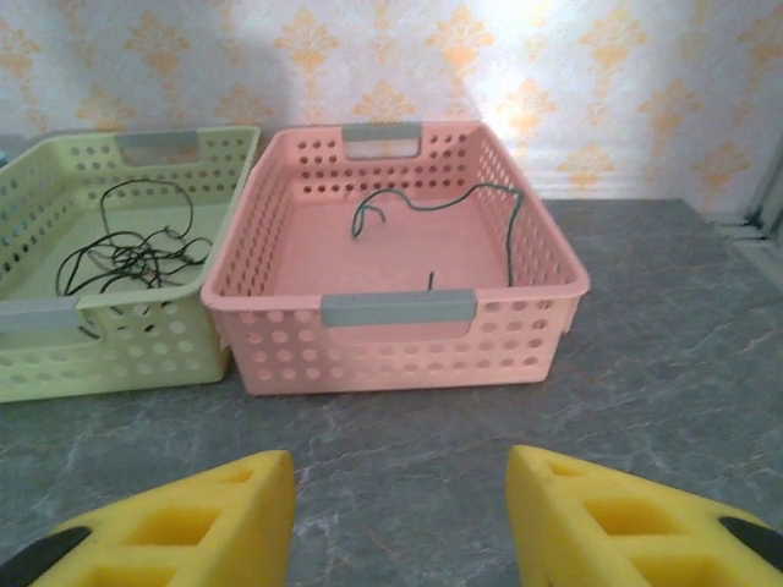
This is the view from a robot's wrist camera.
With the gripper as reference, the pink basket seen at (322, 311) sits to the left.
Depth-wise, along the approach, the pink basket seen at (322, 311) lies in front of the fingers by 14 cm.
The light green basket seen at (159, 341) sits 23 cm from the gripper's fingertips.
